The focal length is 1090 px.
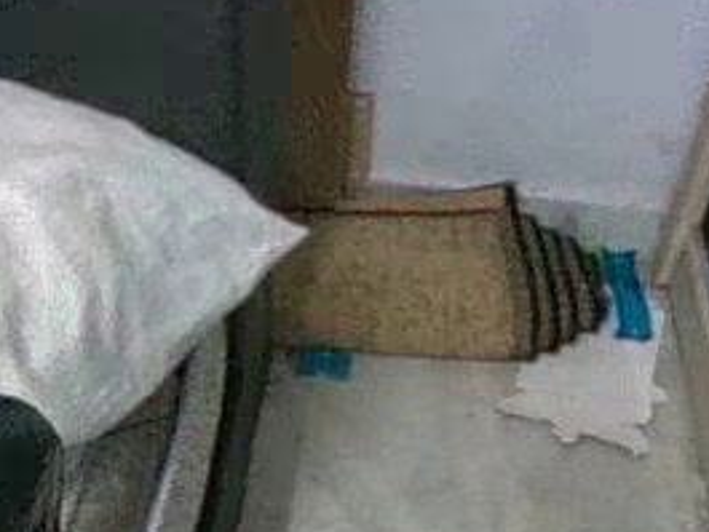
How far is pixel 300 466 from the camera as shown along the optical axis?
41.99 inches

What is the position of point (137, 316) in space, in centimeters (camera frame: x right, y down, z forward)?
(-10.8, 2.6, 54.3)

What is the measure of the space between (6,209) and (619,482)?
74.9 centimetres

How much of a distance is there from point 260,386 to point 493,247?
0.303 meters

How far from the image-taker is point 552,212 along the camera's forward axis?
1.282 meters

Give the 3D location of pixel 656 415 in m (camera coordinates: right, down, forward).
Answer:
(0.315, 0.157, 1.138)

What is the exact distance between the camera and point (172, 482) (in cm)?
65.3

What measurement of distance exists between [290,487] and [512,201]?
1.403 feet

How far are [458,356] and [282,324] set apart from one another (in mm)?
193

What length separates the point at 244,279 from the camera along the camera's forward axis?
0.597m

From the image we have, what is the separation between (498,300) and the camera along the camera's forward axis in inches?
45.82

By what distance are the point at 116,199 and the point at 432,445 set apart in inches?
24.56

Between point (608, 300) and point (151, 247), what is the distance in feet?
2.563

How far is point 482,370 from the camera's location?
1.181m

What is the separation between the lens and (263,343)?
107.3cm

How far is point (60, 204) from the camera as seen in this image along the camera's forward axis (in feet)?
1.707

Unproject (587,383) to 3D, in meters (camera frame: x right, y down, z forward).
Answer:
(0.245, 0.126, 1.158)

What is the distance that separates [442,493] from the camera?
3.455 feet
